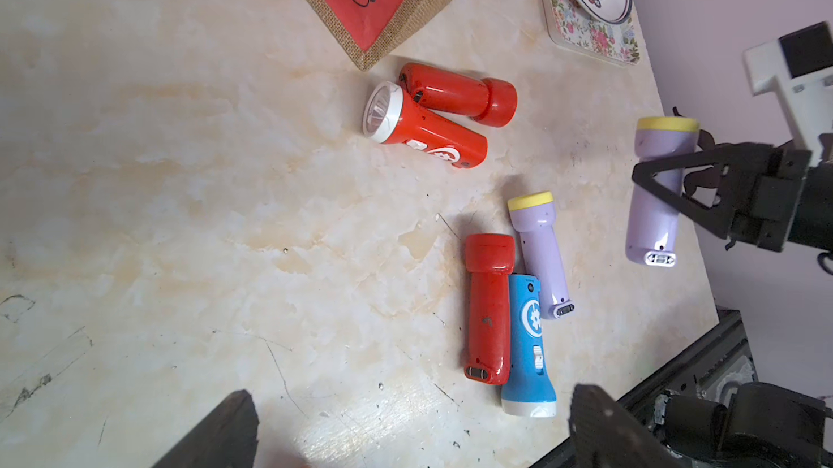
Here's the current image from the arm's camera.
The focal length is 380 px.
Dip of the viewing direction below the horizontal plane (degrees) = 56
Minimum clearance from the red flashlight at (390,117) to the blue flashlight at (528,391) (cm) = 10
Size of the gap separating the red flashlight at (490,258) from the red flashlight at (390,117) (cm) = 6
